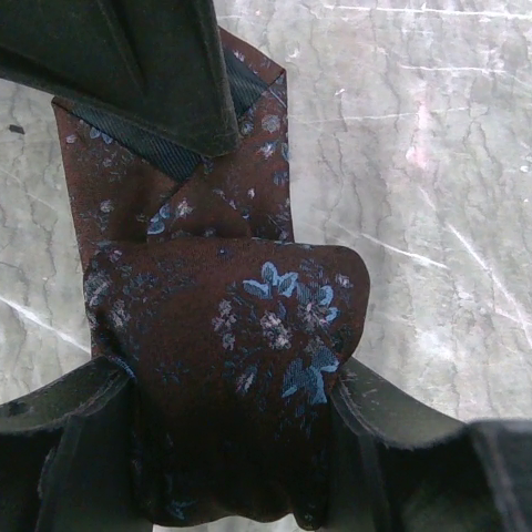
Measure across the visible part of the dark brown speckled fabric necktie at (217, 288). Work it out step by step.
Real size ≈ 6.4 cm
Opposite edges: (87, 309), (363, 265)
Size in pixels = √((363 - 87)² + (309 - 265)²) = 279 px
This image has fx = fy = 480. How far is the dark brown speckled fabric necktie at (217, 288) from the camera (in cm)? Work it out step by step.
Depth = focal length × real size / size in pixels = 480 × 6.4 / 279 = 11.0 cm
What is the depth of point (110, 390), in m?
0.091
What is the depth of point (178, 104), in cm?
11.8
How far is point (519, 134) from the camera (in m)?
0.173
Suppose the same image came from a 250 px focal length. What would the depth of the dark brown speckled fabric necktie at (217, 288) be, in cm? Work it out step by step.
Depth = focal length × real size / size in pixels = 250 × 6.4 / 279 = 5.7 cm
